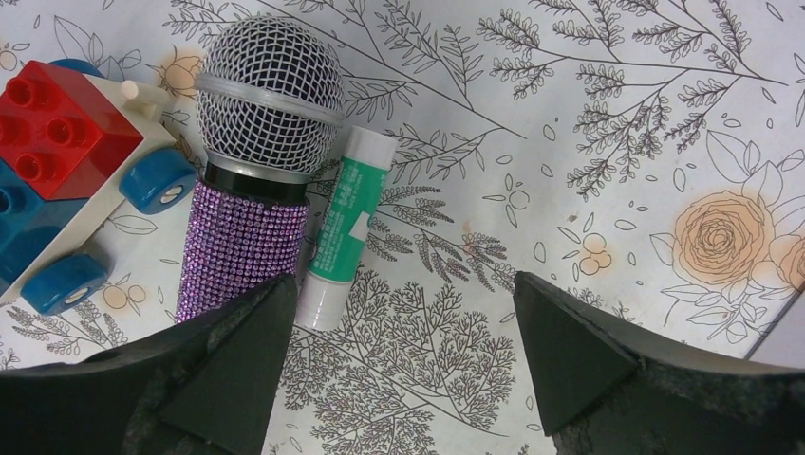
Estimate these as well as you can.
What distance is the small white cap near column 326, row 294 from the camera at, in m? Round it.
0.16 m or so.
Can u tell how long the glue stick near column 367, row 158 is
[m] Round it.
Somewhere around 0.08 m.
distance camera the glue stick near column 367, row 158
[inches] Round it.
It's about 6 in away.
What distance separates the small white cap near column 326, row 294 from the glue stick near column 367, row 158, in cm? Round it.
Close to 6 cm.
